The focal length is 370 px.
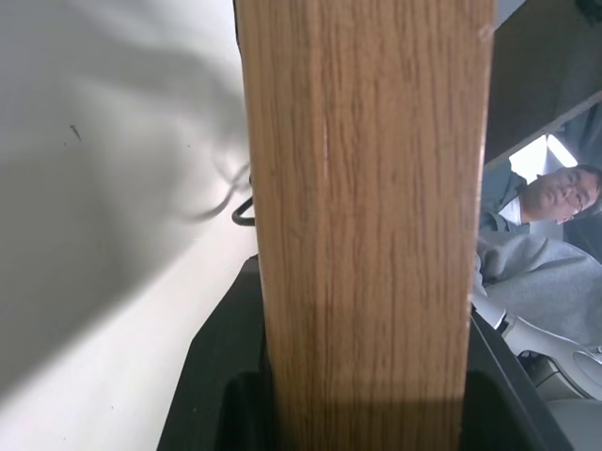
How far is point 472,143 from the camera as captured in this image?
0.163ft

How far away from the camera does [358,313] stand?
5.2 cm

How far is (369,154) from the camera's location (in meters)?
0.049

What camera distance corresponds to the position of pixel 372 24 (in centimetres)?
4.7

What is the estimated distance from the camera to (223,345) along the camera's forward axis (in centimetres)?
6.2

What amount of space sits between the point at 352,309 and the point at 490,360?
28 mm

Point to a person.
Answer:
(550, 201)

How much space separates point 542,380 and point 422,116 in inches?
12.86

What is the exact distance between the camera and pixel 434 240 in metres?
0.052

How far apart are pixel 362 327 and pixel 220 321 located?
1.13 inches

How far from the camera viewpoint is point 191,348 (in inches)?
2.54

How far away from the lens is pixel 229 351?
0.200 feet

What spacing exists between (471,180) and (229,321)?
0.047 m

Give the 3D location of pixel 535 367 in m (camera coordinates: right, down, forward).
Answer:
(0.192, 0.116, 0.299)

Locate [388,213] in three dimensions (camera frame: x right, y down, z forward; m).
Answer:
(0.012, -0.002, 0.050)
